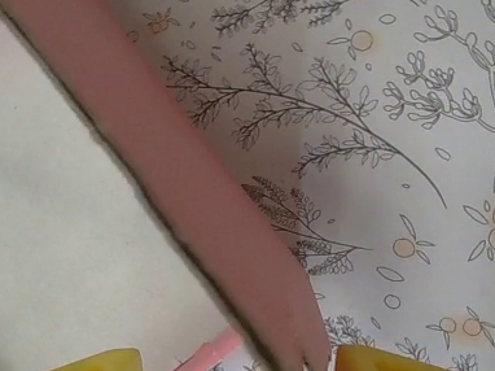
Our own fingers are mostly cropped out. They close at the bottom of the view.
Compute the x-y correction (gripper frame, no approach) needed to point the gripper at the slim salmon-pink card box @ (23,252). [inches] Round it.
left 4 inches and down 3 inches
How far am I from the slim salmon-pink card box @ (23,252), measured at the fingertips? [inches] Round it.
8 inches
